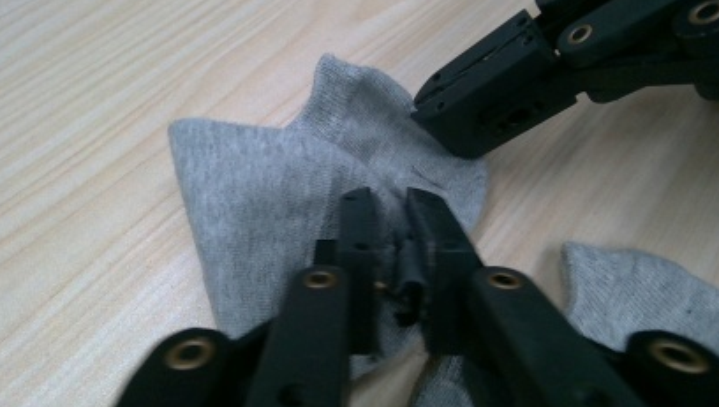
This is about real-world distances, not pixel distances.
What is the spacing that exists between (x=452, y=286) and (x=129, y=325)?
0.317 ft

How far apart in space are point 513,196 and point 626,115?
0.058 meters

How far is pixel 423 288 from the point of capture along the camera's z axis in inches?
2.93

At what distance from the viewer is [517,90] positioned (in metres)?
0.103

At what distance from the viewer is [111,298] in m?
0.116

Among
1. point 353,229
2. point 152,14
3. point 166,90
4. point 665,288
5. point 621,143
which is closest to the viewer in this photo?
point 353,229

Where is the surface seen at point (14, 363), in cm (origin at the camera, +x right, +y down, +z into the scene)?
(-9.9, 4.6, 10.8)

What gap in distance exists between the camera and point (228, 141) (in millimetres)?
93

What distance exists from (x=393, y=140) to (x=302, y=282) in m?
0.058

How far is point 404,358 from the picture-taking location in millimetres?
101

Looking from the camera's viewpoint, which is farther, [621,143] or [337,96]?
[621,143]

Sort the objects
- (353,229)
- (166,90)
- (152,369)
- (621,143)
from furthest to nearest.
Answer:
(166,90) → (621,143) → (353,229) → (152,369)

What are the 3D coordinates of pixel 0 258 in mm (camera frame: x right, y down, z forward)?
(-117, 18, 123)

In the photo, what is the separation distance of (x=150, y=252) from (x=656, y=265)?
0.151 metres

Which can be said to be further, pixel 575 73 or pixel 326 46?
pixel 326 46

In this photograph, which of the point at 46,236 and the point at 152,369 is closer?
the point at 152,369

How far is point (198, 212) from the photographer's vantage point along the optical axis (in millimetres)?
88

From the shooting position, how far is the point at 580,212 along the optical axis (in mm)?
124

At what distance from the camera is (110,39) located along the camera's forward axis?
0.171m

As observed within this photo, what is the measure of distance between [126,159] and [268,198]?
0.272ft

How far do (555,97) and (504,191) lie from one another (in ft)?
0.117

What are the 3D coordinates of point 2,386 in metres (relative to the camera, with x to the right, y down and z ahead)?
(-0.099, 0.051, 0.105)

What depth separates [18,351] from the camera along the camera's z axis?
0.110m
